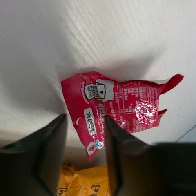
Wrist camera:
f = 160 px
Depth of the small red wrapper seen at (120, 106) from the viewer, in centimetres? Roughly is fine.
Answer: ~14 centimetres
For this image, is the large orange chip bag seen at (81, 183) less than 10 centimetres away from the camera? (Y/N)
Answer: N
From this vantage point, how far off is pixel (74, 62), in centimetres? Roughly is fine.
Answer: ~12 centimetres
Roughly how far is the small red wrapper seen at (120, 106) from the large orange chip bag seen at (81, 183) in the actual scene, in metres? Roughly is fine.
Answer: ~0.10 metres
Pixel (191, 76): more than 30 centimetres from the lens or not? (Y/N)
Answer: N
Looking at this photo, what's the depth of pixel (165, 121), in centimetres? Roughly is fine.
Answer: ~24 centimetres
